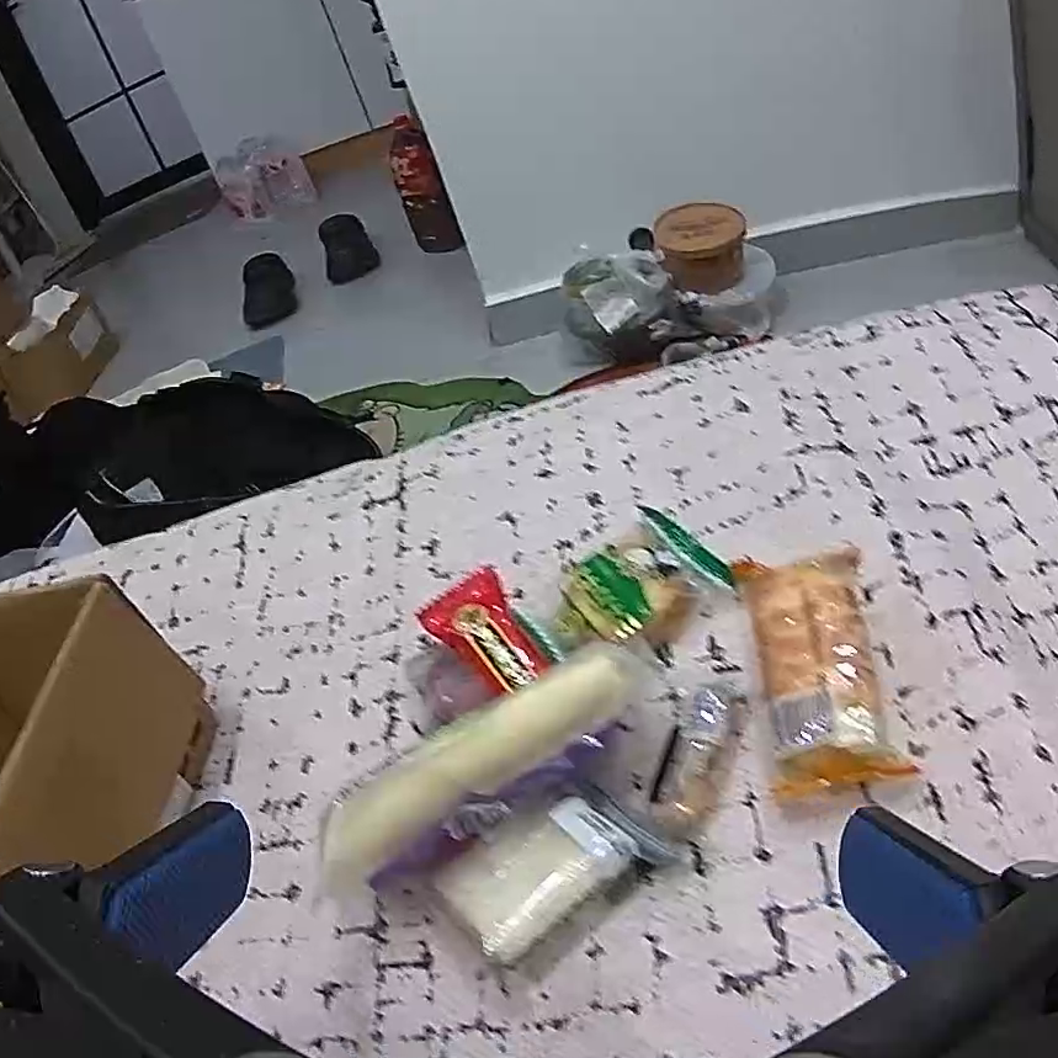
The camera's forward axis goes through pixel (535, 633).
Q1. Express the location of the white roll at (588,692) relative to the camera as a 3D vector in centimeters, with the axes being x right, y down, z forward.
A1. (1.5, 3.3, 29.3)

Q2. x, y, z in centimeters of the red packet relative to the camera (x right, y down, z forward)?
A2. (-2.7, 1.2, 34.8)

